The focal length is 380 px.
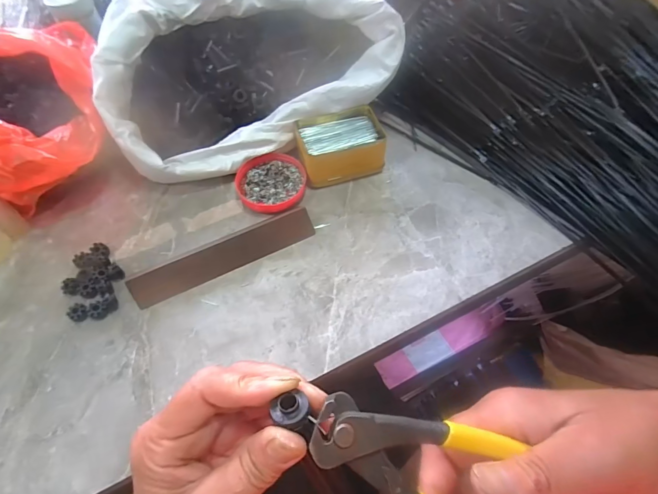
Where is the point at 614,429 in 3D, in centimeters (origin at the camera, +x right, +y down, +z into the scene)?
(13.1, 8.4, 17.3)

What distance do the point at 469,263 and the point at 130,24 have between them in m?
0.514

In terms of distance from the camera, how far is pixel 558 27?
53.8 cm

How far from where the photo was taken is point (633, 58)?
511mm

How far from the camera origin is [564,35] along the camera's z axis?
534 mm

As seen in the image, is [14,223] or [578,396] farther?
[14,223]

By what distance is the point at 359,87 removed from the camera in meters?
0.489

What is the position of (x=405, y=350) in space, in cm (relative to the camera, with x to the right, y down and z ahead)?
(23.7, 32.3, 117.2)

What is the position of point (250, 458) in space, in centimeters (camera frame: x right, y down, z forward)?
(-3.8, 10.2, 18.2)

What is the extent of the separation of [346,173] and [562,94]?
0.306 m

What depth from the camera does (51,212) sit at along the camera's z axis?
0.497m

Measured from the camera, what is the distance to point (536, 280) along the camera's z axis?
83.2cm

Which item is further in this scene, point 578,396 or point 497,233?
point 497,233

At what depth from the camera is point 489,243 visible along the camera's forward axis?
46.5cm

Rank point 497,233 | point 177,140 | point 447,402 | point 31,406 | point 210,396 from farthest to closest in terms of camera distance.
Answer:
point 447,402 > point 177,140 > point 497,233 > point 31,406 > point 210,396

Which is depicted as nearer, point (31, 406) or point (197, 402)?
point (197, 402)

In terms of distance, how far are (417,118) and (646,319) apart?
59.2cm

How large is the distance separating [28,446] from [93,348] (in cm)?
9.6

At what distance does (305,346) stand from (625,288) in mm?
680

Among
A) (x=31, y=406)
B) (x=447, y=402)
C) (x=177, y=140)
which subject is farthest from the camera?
(x=447, y=402)

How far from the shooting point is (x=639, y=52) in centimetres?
52.0

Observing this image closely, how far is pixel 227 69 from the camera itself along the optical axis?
527 mm

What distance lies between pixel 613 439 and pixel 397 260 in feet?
0.963
